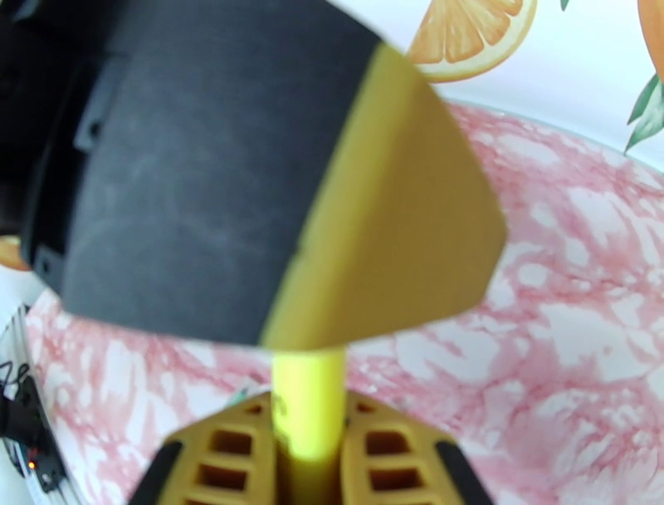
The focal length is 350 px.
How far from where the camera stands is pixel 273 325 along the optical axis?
0.107 ft

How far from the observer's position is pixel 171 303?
0.112 feet

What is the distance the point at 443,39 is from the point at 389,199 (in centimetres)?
49.3

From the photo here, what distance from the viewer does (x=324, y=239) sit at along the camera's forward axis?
31mm

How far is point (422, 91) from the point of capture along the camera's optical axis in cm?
3.0

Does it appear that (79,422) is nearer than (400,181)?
No

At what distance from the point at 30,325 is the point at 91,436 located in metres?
0.317

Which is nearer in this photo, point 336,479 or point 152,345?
point 336,479

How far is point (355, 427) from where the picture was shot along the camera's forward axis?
2.63 inches

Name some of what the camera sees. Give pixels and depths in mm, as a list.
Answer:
- yellow pen [309,390]: 58 mm

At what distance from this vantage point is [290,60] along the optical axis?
3.1 cm

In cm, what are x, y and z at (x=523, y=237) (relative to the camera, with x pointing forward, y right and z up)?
(27.9, 19.6, 0.2)

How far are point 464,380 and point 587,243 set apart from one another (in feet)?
0.595

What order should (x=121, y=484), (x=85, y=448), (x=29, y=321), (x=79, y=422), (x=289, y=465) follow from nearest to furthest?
(x=289, y=465)
(x=121, y=484)
(x=85, y=448)
(x=79, y=422)
(x=29, y=321)

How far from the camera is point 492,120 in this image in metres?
0.389

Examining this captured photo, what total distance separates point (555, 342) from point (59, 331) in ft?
2.031

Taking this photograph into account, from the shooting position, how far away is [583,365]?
0.623 ft

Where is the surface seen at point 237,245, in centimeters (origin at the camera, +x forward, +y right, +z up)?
(3.3, -0.7, -0.1)
